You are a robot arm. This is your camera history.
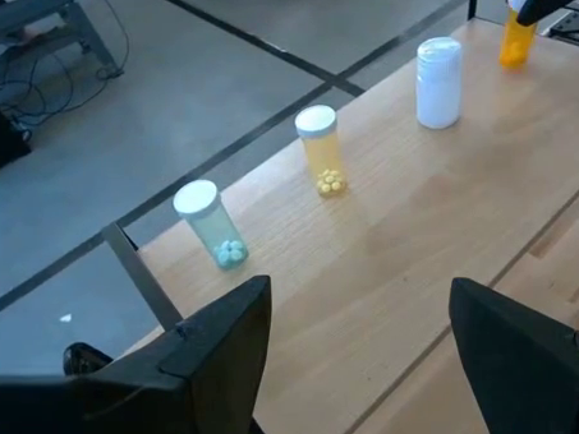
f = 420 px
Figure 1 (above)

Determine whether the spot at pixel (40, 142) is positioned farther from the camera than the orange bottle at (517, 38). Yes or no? yes
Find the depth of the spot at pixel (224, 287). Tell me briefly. Roughly 27.3 centimeters.
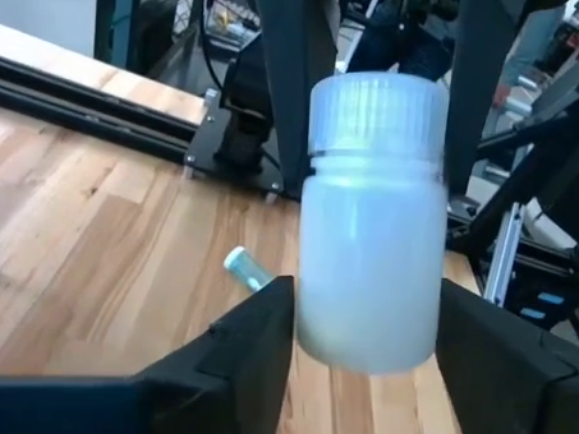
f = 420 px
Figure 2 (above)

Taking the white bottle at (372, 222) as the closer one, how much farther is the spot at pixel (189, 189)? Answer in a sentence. Depth difference is 42.1 centimeters.
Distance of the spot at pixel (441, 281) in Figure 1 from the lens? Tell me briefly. Around 23.7 centimeters.
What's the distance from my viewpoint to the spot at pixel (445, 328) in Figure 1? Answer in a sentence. I'd say 21.9 centimeters.
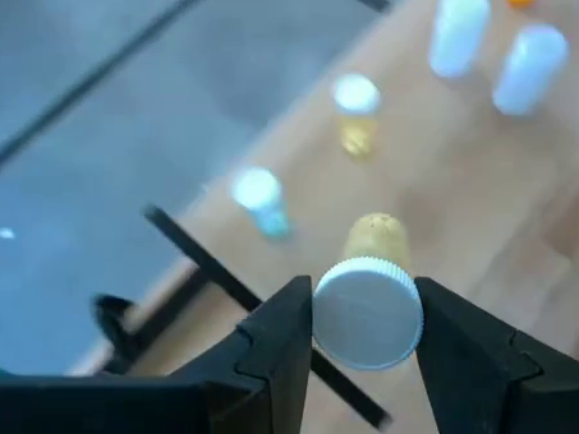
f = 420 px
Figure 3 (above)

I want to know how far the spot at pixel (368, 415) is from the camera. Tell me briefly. Maybe 22.8 centimeters.
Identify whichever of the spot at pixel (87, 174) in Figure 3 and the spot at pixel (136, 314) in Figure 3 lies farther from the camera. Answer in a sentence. It would be the spot at pixel (87, 174) in Figure 3.
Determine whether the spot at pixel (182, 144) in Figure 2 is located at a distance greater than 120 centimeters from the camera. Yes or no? no
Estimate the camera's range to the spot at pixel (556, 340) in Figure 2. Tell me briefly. Estimated at 6.7 centimeters.
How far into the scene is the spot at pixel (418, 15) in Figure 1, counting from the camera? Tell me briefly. 241.2 centimeters, roughly.
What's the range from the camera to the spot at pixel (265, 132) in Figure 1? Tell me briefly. 203.3 centimeters.
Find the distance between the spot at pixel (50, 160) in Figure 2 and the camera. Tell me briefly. Maybe 47.0 centimeters.
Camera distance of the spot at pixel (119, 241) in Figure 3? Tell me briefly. Somewhere near 146.1 centimeters.
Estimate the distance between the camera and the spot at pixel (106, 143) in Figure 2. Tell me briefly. Depth: 52.0 centimeters.
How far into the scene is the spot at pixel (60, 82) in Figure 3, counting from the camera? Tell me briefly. Somewhere near 176.1 centimeters.
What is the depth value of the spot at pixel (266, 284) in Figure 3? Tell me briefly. About 29.1 centimeters from the camera.
